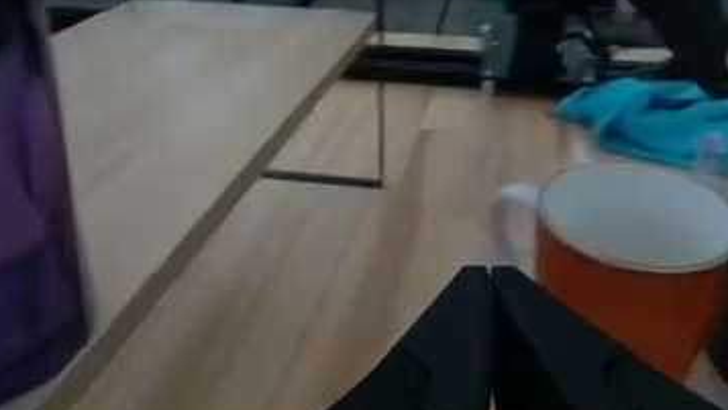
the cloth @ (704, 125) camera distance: 60.4 cm.
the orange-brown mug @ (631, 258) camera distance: 26.8 cm.
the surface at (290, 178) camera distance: 58.6 cm.
